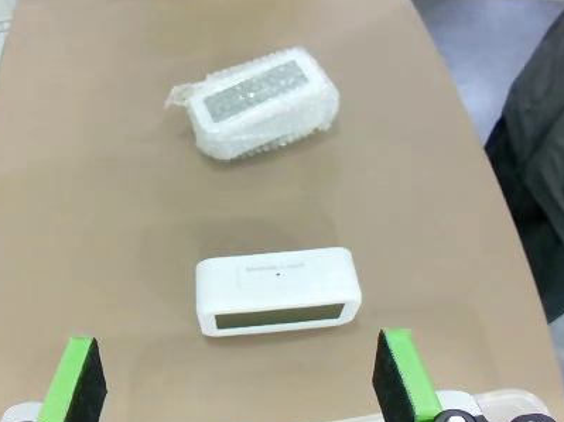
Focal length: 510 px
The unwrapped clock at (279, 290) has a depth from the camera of 40.8 cm.
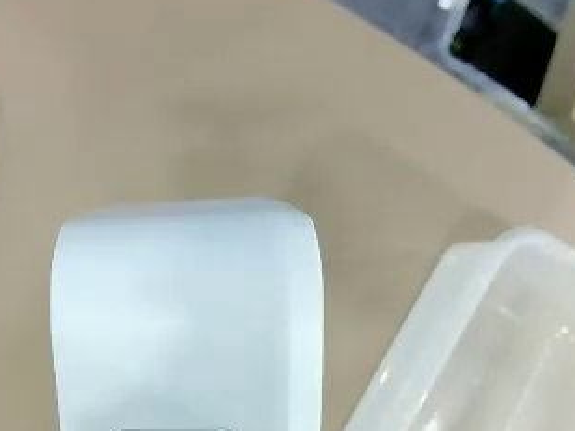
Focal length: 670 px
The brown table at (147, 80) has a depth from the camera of 45.2 cm.
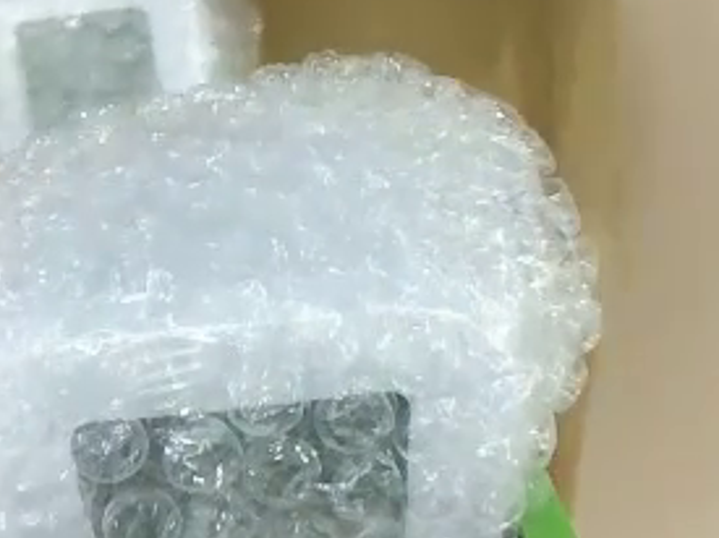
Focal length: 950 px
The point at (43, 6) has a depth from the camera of 24.1 cm.
